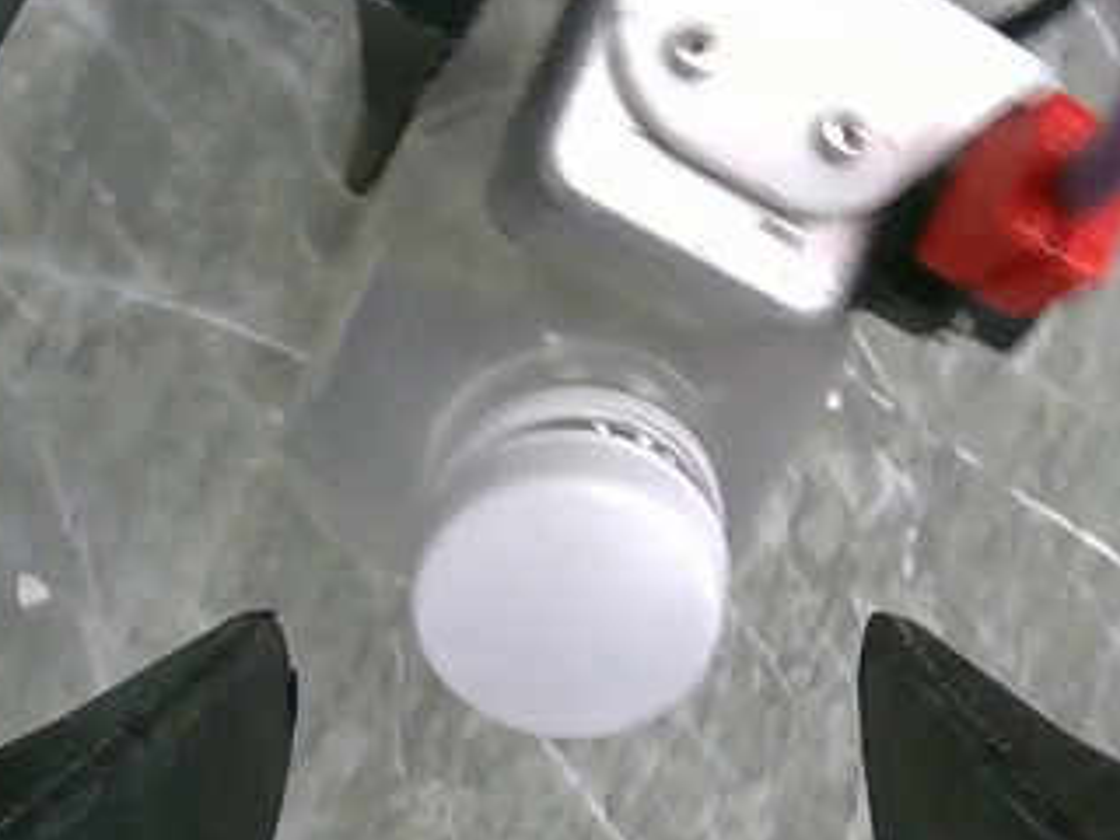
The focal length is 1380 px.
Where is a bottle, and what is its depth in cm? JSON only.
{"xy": [533, 435], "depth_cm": 17.2}
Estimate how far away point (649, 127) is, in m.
0.151
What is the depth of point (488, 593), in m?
0.169
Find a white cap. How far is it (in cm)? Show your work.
Location: (572, 575)
Edge pixels: (570, 421), (570, 736)
Apparent span = 736 - 421 = 315 px
Real span ~ 4.1 cm
Distance = focal length * real span / apparent span = 1380 * 4.1 / 315 = 18.0 cm
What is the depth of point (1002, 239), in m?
0.147
